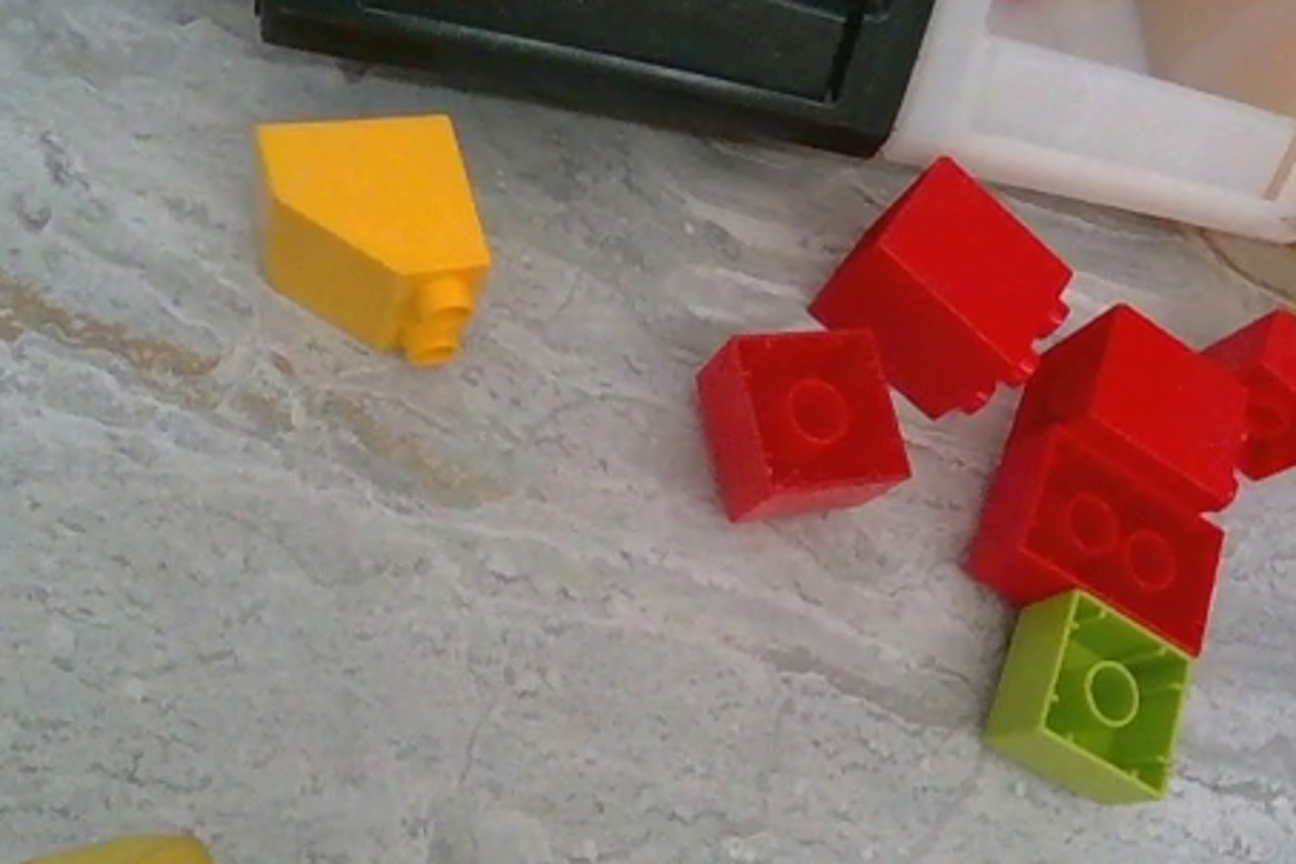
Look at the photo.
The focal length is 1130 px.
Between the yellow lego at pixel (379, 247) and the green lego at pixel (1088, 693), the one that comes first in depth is the yellow lego.
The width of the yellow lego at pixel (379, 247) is 3.7 centimeters.
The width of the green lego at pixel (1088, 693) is 3.6 centimeters.
